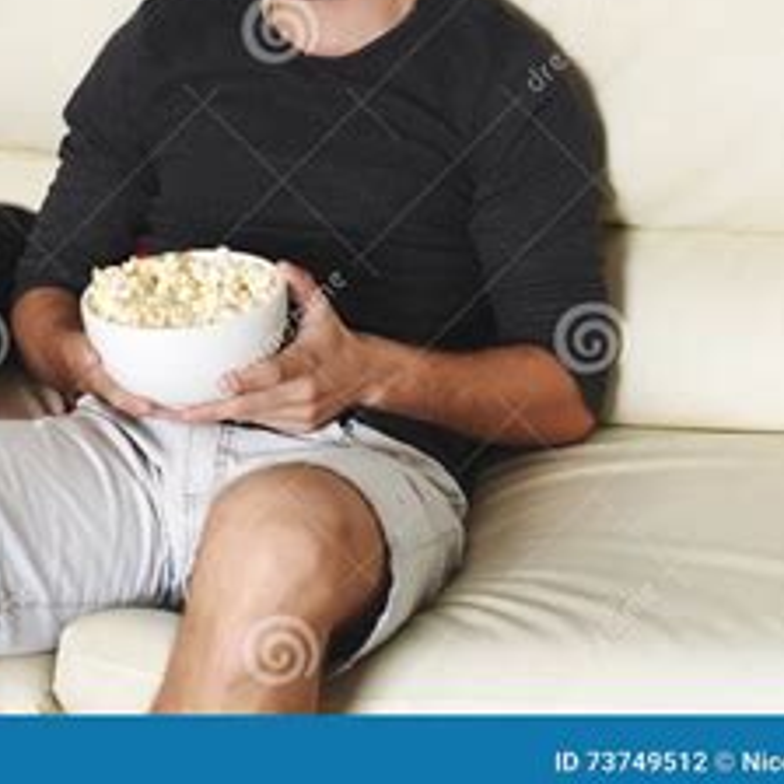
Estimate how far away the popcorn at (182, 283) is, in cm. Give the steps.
Edges: (81, 301), (284, 280)
True size ≈ 17.5 cm
Size in the image = √((284 − 81)² + (301 − 280)²) = 204 px
Focal length ≈ 2360 px
Distance = focal length × true size ÷ size in the image = 2360 × 17.5 ÷ 204 = 202.5 cm
